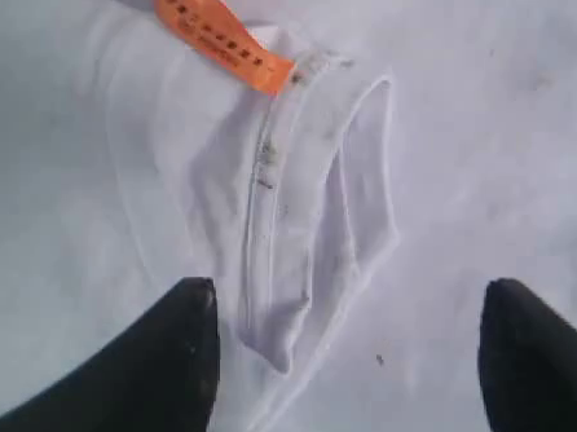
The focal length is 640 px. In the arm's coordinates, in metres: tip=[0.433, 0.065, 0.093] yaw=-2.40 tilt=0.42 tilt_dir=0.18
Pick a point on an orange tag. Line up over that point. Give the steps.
Orange tag: pixel (188, 8)
Where the gripper would land: (452, 204)
Gap right in the picture ≈ -0.096 m
Gap up in the picture ≈ 0.066 m
Picture right, in the arm's axes = (cos(yaw), sin(yaw)) = (cos(-2.40), sin(-2.40)) = (-0.737, -0.675)
Picture up, in the arm's axes = (-sin(yaw), cos(yaw)) = (0.675, -0.737)
Move = gap right × picture right + gap up × picture up = -0.096 × (-0.737, -0.675) + 0.066 × (0.675, -0.737) = (0.115, 0.016) m
Goal = tip + move = (0.433, 0.065) + (0.115, 0.016) = (0.548, 0.081) m
Length of the move = √(0.115² + 0.016²) = 0.116 m
Lined up before moving (within 0.02 m)? 0.116 ≥ 0.02, so no
